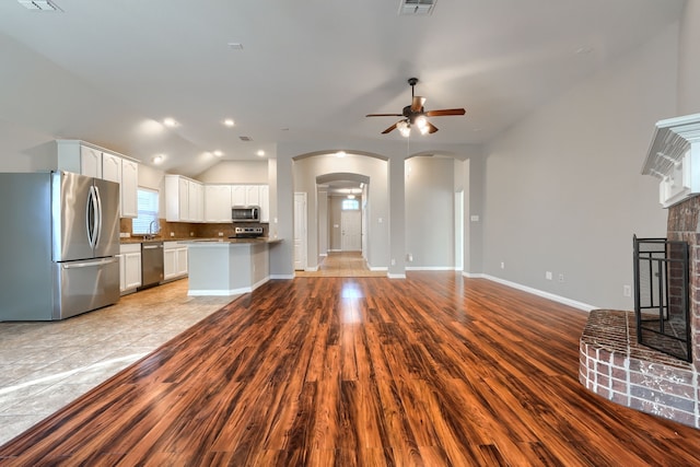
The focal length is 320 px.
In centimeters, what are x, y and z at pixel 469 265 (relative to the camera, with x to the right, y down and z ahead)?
(273, 72, 721)

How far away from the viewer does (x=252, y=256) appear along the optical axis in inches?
229

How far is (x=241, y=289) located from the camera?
5496 millimetres

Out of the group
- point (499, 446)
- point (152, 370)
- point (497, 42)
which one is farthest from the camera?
point (497, 42)

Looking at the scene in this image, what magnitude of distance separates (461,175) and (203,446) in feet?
26.5

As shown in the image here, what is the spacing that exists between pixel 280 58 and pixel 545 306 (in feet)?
15.1

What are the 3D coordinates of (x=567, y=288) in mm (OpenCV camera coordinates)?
(3017, 760, 4395)

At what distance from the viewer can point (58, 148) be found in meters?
4.75

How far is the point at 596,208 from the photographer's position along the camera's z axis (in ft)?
12.7

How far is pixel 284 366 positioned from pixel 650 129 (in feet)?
13.6

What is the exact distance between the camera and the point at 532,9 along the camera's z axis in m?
2.78

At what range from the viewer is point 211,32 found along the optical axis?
3.11 metres

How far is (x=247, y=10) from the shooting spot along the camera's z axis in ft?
9.20

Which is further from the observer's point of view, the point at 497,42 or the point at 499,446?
the point at 497,42

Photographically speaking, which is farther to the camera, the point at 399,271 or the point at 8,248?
the point at 399,271

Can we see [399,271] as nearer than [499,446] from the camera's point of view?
No

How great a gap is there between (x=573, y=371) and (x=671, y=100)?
2.72 meters

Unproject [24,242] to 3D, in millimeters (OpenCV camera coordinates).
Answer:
(-3917, 105, 3807)

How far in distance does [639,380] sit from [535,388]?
0.56 meters

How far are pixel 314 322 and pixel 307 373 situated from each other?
135 centimetres

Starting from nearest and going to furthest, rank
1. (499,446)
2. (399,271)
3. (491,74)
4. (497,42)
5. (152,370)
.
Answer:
(499,446), (152,370), (497,42), (491,74), (399,271)

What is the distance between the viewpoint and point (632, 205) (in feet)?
11.1

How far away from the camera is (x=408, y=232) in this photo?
28.1 feet
